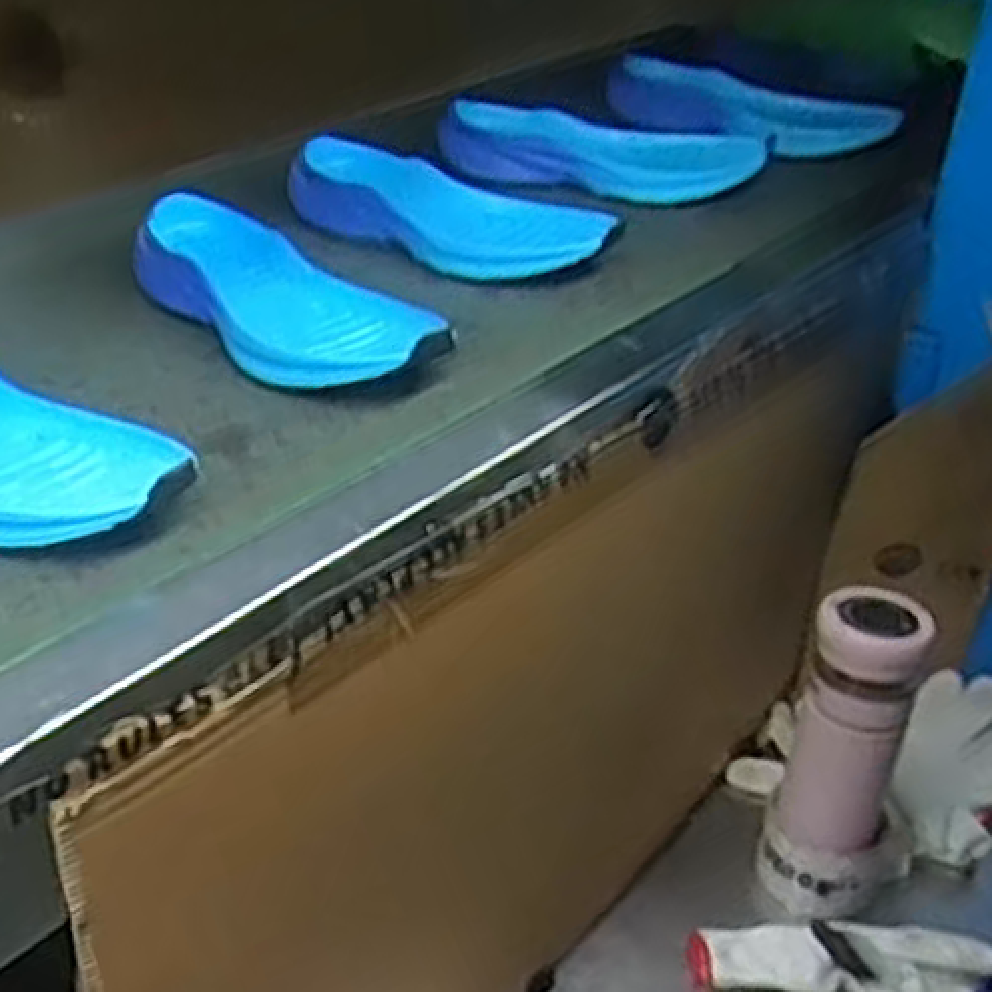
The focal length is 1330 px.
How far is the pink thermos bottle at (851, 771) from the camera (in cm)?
90.8
